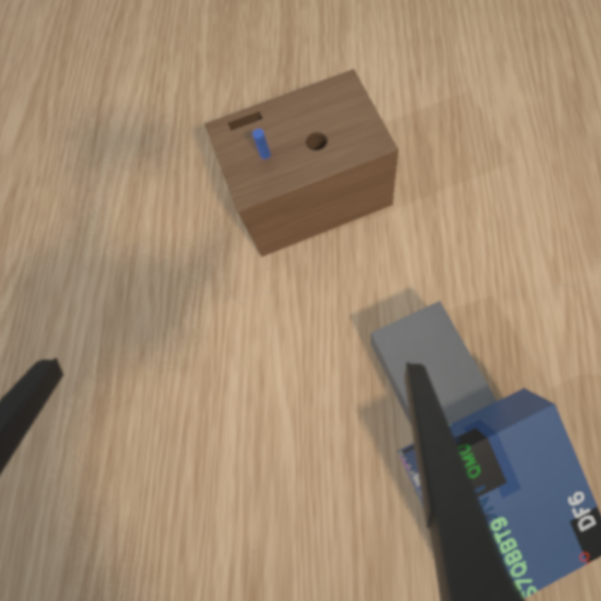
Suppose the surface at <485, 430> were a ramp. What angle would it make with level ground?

65 degrees

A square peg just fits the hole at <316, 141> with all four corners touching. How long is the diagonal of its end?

1.4 centimeters

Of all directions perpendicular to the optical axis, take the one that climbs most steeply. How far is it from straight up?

71 degrees

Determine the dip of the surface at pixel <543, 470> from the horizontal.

24 degrees

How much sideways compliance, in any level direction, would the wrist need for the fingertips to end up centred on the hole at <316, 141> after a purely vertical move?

17.1 centimeters

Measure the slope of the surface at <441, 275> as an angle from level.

0 degrees

